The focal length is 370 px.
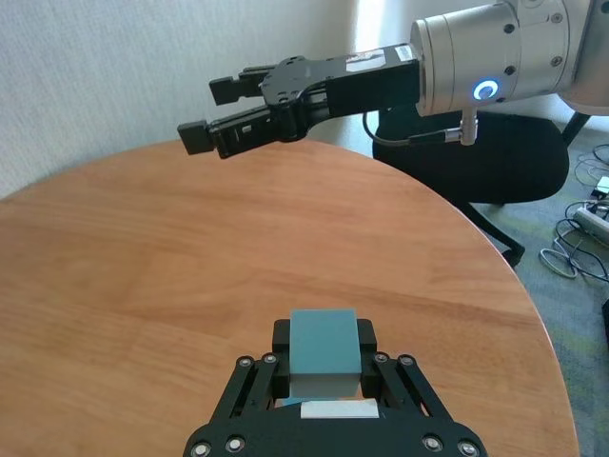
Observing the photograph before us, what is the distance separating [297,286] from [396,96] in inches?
6.83

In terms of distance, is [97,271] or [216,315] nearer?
[216,315]

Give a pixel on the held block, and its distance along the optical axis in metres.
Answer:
(324,344), 0.154 metres

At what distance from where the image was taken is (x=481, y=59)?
0.672 feet

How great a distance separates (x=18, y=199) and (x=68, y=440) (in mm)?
318

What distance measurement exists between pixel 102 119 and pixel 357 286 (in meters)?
0.43

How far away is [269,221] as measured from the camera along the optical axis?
38.8 cm

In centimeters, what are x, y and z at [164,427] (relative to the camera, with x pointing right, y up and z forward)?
(-9.0, -12.9, 24.5)

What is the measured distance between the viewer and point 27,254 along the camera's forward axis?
369mm

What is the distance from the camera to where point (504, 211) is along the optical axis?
4.754ft

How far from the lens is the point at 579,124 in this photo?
1.02m

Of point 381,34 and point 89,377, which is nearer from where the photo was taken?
point 89,377

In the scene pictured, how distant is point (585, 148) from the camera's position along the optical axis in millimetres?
1765

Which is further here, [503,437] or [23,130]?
[23,130]

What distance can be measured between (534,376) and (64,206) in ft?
1.58

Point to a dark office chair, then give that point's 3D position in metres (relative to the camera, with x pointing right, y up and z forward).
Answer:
(476, 153), at (0.463, 0.207, 0.976)

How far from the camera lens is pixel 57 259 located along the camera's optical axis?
1.190 feet

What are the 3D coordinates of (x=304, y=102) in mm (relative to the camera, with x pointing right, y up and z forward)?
(2, 77, 222)

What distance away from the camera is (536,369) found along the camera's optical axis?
261 millimetres
